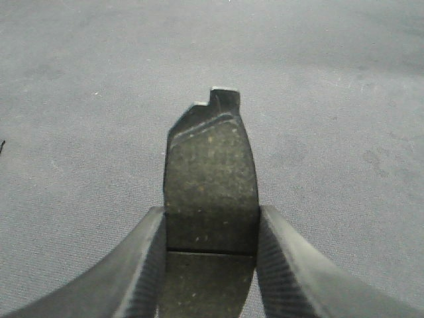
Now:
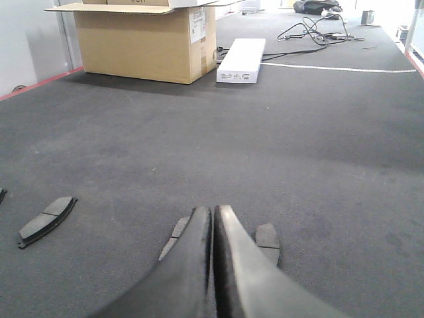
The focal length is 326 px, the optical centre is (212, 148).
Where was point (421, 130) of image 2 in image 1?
[401, 19]
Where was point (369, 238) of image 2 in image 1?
[345, 159]
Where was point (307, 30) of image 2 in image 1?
out of view
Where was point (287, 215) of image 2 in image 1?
[257, 139]
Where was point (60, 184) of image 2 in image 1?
out of view
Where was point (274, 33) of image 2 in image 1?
out of view
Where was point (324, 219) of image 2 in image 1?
[298, 140]
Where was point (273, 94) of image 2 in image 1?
out of view
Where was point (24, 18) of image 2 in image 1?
out of view
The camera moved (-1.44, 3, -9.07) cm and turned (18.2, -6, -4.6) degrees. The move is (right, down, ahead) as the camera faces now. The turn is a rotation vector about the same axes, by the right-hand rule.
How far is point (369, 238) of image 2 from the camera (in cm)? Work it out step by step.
Same point in image 1: (345, 159)
Lens distortion: small
Without the rotation = (345, 159) rotated by (-18.2, 6, 4.6) degrees = (393, 285)
Shift in y = 285 - 238 = 47 px
Pixels from centre = 285 - 148 = 137 px
Depth = (focal length × move down - pixels from centre × move ahead) / shift = (326 × 3 - 137 × (-9.07)) / 47 = (978 - (-1242.59)) / 47 = 2220.59 / 47 = 47.2 cm
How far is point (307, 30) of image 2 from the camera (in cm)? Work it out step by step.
Same point in image 1: out of view, so can't triangulate
Estimated depth ≈ 203.4 cm
